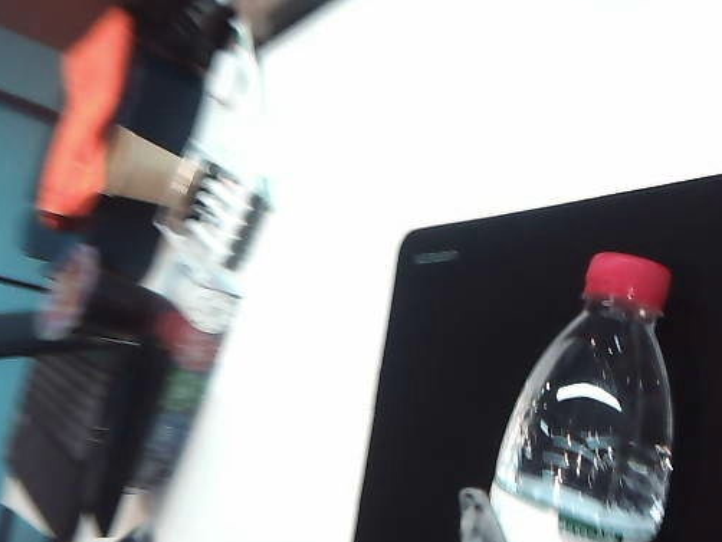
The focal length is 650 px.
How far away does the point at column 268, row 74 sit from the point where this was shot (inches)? 27.8 inches
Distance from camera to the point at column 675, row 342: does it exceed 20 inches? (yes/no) no
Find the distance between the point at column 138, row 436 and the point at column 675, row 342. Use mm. 461 millimeters
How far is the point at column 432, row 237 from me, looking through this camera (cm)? 42.4 centimeters
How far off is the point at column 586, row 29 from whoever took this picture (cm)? 37.4 centimeters
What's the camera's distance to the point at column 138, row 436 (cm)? 58.0 centimeters
